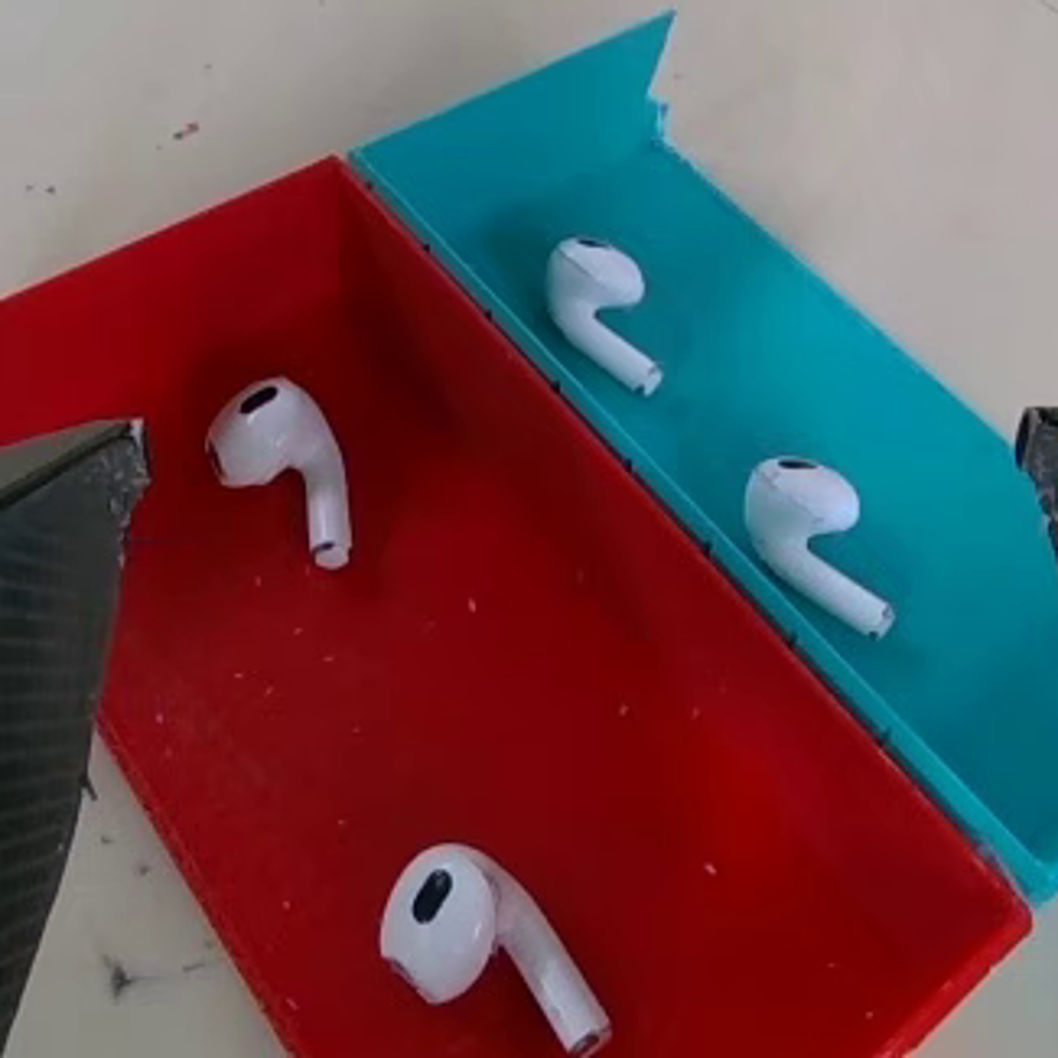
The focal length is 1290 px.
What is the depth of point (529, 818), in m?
0.188
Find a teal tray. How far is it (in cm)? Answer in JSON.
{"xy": [841, 411], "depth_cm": 24.1}
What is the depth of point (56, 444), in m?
0.095
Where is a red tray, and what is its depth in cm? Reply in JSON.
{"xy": [529, 675], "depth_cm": 20.3}
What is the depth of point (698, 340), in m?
0.248
